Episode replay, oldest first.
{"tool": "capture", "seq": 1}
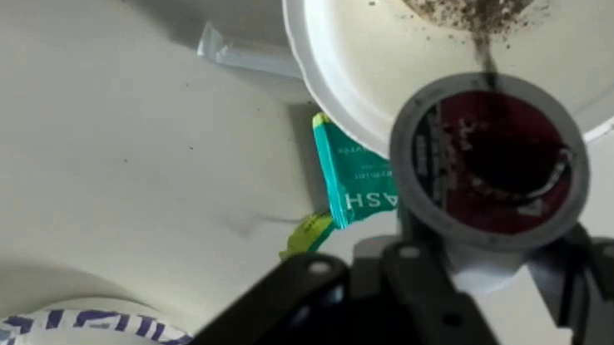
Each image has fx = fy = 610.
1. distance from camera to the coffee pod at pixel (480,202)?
139 mm
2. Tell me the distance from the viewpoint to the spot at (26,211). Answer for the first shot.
326 mm
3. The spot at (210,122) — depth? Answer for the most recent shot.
292 mm
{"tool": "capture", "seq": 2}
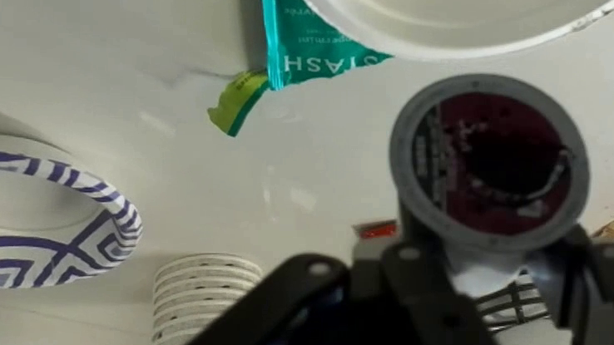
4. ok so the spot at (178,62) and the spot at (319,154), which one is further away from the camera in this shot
the spot at (319,154)
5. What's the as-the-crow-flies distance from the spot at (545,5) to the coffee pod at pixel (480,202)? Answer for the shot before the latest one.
152 mm
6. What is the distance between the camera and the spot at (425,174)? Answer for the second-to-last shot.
145 mm
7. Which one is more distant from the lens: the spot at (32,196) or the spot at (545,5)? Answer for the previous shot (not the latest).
the spot at (32,196)
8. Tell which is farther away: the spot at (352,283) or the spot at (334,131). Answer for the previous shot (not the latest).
the spot at (334,131)
